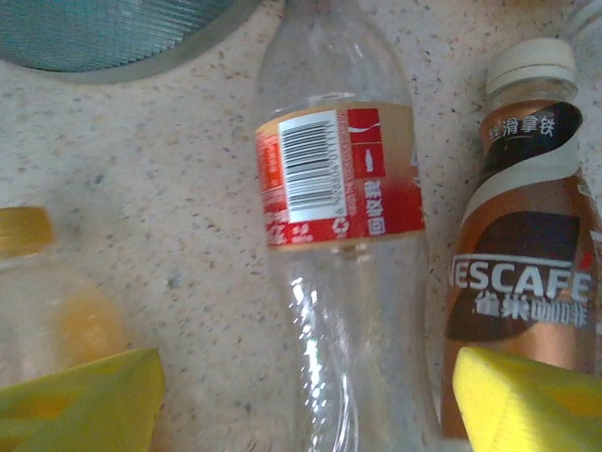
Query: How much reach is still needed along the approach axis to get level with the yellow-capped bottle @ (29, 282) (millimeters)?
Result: 85 mm
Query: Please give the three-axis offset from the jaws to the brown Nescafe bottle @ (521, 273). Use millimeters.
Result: Right: 72 mm / up: 5 mm / forward: 35 mm
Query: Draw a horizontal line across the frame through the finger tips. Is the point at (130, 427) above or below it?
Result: Below
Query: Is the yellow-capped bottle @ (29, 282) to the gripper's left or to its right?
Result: Left
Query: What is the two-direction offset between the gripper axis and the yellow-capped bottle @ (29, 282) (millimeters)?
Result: Left: 140 mm / down: 34 mm
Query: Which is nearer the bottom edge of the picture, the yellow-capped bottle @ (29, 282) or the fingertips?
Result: The fingertips
